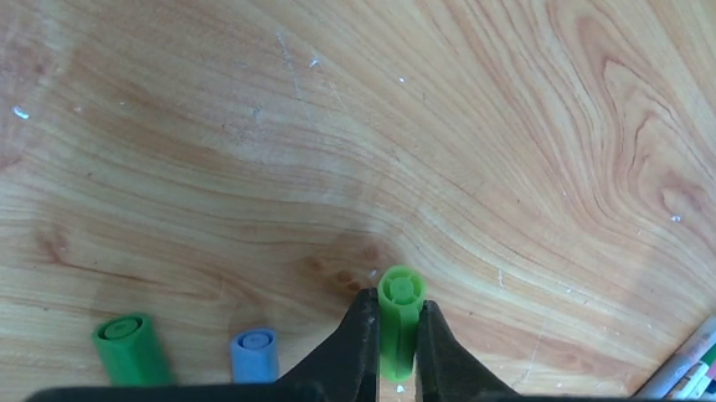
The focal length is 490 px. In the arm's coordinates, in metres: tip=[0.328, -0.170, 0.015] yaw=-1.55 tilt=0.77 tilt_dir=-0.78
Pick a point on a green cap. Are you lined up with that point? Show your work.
Green cap: pixel (125, 340)
Going straight down, the gripper lands at: (385, 298)
Error right in the picture ≈ -0.073 m
Error up in the picture ≈ 0.013 m, after correcting for the viewing angle (in raw pixels, the point is below the landing spot)
Picture right, in the arm's axes = (cos(yaw), sin(yaw)) = (cos(-1.55), sin(-1.55)) = (0.021, -1.000)
Picture up, in the arm's axes = (-sin(yaw), cos(yaw)) = (1.000, 0.021)
Move = error right * picture right + error up * picture up = -0.073 * (0.021, -1.000) + 0.013 * (1.000, 0.021) = (0.011, 0.073) m
Goal = tip + move = (0.328, -0.170) + (0.011, 0.073) = (0.339, -0.097) m
Length of the move = sqrt(0.011^2 + 0.073^2) = 0.074 m
Lined up (within 0.02 m)? 0.074 >= 0.02, so no
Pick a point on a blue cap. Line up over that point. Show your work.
Blue cap: pixel (252, 349)
Going straight down, the gripper lands at: (385, 298)
Error right in the picture ≈ -0.045 m
Error up in the picture ≈ 0.001 m
Picture right, in the arm's axes = (cos(yaw), sin(yaw)) = (cos(-1.55), sin(-1.55)) = (0.021, -1.000)
Picture up, in the arm's axes = (-sin(yaw), cos(yaw)) = (1.000, 0.021)
Move = error right * picture right + error up * picture up = -0.045 * (0.021, -1.000) + 0.001 * (1.000, 0.021) = (0.000, 0.045) m
Goal = tip + move = (0.328, -0.170) + (0.000, 0.045) = (0.328, -0.125) m
Length of the move = sqrt(0.000^2 + 0.045^2) = 0.045 m
Already lined up (within 0.02 m)? 0.045 >= 0.02, so no
